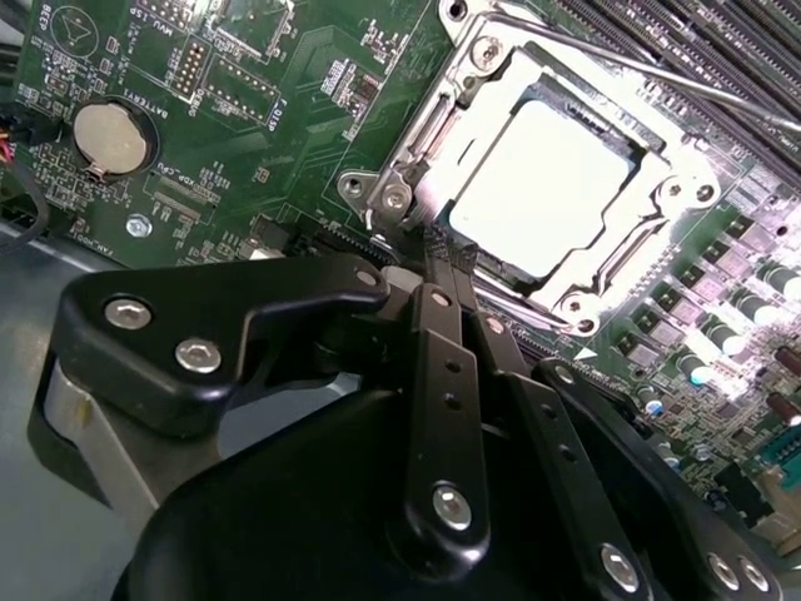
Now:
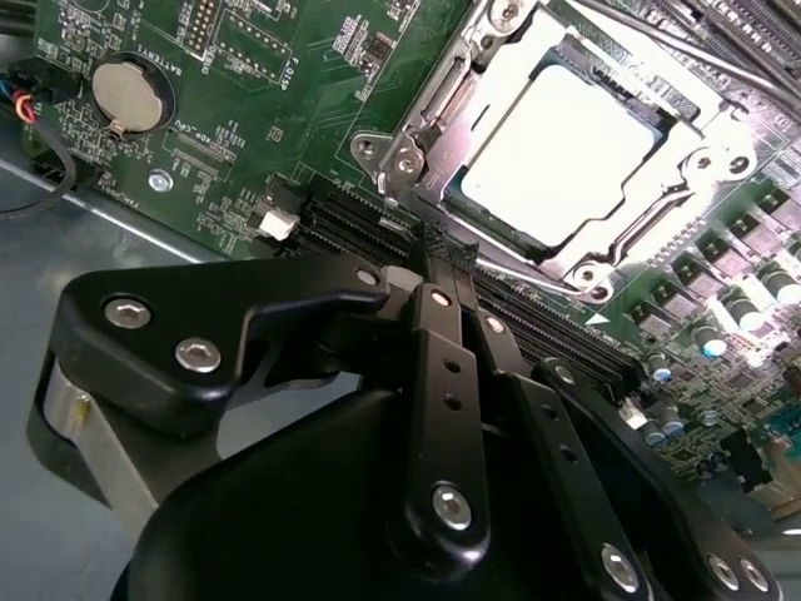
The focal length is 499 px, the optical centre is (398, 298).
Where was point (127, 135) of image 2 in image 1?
[107, 177]
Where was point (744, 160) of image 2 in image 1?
[709, 189]
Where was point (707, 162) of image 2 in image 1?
[678, 189]
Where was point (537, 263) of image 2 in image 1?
[525, 296]
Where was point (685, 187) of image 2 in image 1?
[659, 215]
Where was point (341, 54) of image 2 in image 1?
[328, 95]
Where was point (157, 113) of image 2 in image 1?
[140, 154]
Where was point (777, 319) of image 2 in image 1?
[755, 344]
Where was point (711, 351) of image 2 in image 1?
[698, 379]
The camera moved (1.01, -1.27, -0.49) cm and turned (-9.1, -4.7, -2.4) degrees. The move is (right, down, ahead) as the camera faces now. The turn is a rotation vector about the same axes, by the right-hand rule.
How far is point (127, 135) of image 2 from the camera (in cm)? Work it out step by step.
In image 1: (107, 177)
Lens distortion: small
Corrected for the turn = (107, 177) rotated by (9.1, 4.7, 2.4) degrees = (153, 85)
Parallax in y = 85 - 135 = -50 px
Pixels from centre = 85 - 298 = -213 px
Depth = (focal length × move down - pixels from centre × move ahead) / parallax = (499 × (-1.27) - (-213) × (-0.49)) / (-50) = (-633.73 - 104.37) / (-50) = -738.1 / (-50) = 14.8 cm
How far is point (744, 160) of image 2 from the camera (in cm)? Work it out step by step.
In image 1: (709, 189)
Lens distortion: small
Corrected for the turn = (709, 189) rotated by (9.1, 4.7, 2.4) degrees = (793, 109)
Parallax in y = 109 - 160 = -51 px
Pixels from centre = 109 - 298 = -189 px
Depth = (focal length × move down - pixels from centre × move ahead) / parallax = (499 × (-1.27) - (-189) × (-0.49)) / (-51) = (-633.73 - 92.61) / (-51) = -726.34 / (-51) = 14.2 cm
